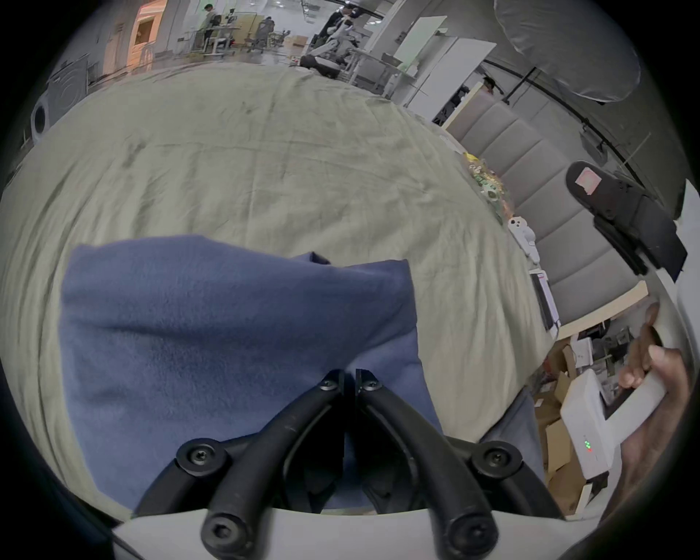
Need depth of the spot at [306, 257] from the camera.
6 inches
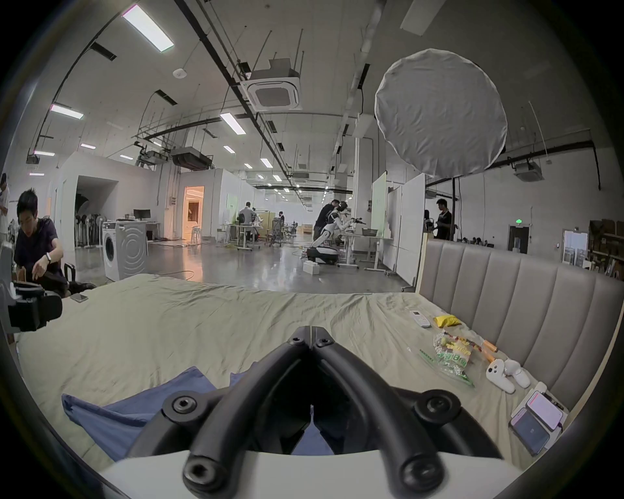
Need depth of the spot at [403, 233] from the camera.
122 inches
